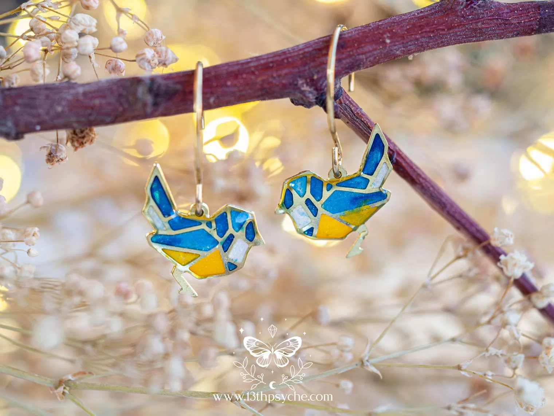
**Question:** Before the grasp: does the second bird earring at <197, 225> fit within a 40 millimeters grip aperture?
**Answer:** yes

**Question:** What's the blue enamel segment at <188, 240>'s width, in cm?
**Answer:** 0.3 centimeters

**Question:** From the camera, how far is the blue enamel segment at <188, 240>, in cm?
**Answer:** 12.1 centimeters

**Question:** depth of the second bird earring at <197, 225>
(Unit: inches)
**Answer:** 4.8 inches

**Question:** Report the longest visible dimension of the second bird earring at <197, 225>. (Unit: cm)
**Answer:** 4.1 centimeters

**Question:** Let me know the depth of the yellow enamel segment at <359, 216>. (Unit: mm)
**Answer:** 126 millimeters

